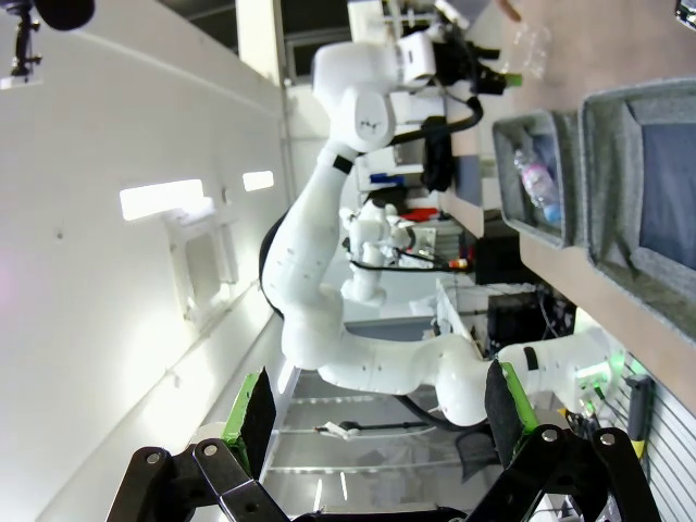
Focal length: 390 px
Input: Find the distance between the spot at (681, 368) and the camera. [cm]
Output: around 34 cm
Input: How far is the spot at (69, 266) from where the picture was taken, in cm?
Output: around 155 cm
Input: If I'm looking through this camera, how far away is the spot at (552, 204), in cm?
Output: around 64 cm
